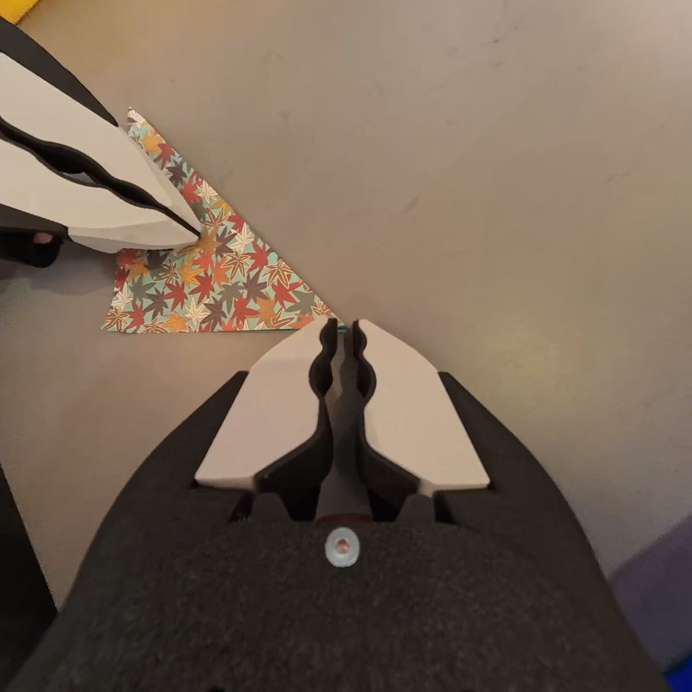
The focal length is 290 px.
What's the distance from my viewpoint to the spot at pixel (x=69, y=393) (inches)?

7 in

I need to know: is the paper at (x=209, y=292) over 3 in from the camera? Return a boolean.

true

is the spot at pixel (x=99, y=406) nearer to camera compared to the spot at pixel (x=635, y=541)
Return a boolean.

false

Could you estimate how far the spot at pixel (x=60, y=73) is from the camera (inches)?

5 in

camera distance: the spot at pixel (x=9, y=125) less than the spot at pixel (x=167, y=30)? Return a boolean.

true

